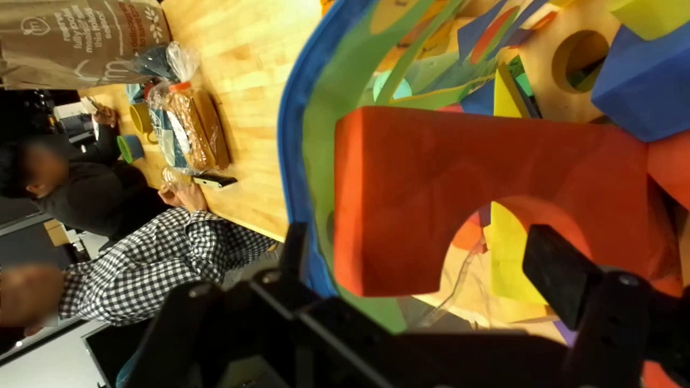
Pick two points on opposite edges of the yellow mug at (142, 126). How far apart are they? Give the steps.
Physical span ≈ 10.4 cm
Endpoints: (137, 103), (146, 139)
Span in the image = √((146 - 137)² + (139 - 103)²) = 37 px
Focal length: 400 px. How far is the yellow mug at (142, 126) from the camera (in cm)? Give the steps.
Distance = focal length × physical span / span in the image = 400 × 10.4 / 37 = 112.4 cm
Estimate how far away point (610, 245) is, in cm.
19.3
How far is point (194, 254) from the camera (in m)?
1.130
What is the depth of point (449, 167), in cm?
16.2
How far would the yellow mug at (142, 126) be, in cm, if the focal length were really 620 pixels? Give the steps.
Distance = focal length × physical span / span in the image = 620 × 10.4 / 37 = 174.3 cm
